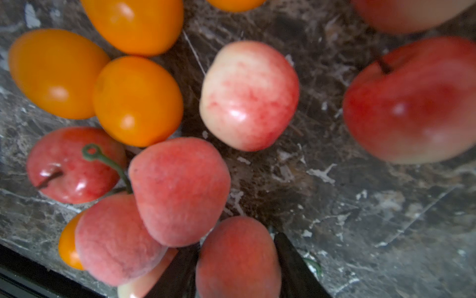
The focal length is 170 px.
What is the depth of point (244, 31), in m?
0.071
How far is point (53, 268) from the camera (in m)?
0.152
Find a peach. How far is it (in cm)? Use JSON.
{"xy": [238, 269], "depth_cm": 6.7}
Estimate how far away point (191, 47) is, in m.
0.076
